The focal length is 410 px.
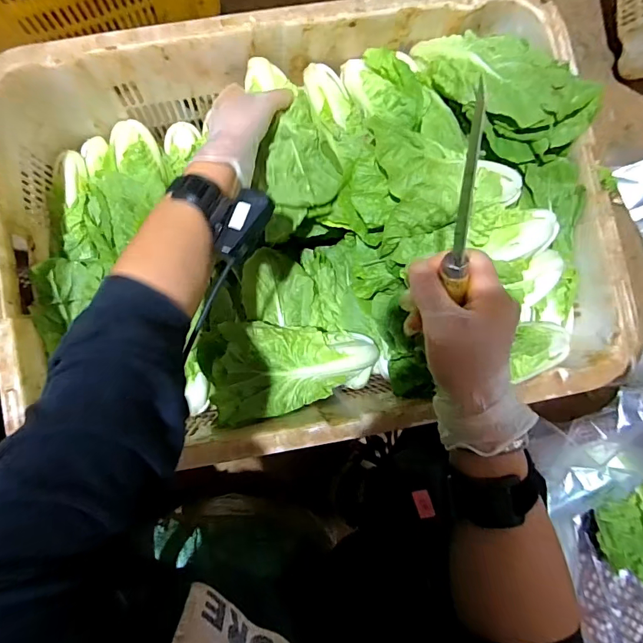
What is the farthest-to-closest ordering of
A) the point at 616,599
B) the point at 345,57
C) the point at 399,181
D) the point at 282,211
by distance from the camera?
1. the point at 616,599
2. the point at 345,57
3. the point at 282,211
4. the point at 399,181

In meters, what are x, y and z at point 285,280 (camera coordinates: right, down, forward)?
(-0.050, -0.056, 0.554)

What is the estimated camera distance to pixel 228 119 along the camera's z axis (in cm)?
40.3

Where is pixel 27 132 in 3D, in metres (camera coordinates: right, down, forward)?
(-0.361, -0.233, 0.477)

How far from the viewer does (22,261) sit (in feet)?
1.45

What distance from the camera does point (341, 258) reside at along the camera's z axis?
0.58 meters

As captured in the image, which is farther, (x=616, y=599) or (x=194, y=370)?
(x=616, y=599)

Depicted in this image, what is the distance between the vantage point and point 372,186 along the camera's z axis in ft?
1.38

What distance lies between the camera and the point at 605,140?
3.002 ft

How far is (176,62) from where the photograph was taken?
0.47 metres

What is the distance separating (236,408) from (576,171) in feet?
1.56

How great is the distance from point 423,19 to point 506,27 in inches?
4.23

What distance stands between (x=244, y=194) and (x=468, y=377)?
245 millimetres

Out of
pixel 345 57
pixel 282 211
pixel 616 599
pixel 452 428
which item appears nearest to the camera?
pixel 452 428

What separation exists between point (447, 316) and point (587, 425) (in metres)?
0.45

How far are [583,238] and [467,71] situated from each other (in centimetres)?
23.3

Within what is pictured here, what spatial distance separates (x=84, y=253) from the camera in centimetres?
51.9

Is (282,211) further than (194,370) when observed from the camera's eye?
No

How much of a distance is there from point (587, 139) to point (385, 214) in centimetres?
26.4

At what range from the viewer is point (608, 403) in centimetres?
59.4

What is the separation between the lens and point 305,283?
0.56 metres

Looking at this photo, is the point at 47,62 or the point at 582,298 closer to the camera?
the point at 47,62

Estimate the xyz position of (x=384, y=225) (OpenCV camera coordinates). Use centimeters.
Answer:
(6.2, -9.7, 41.9)
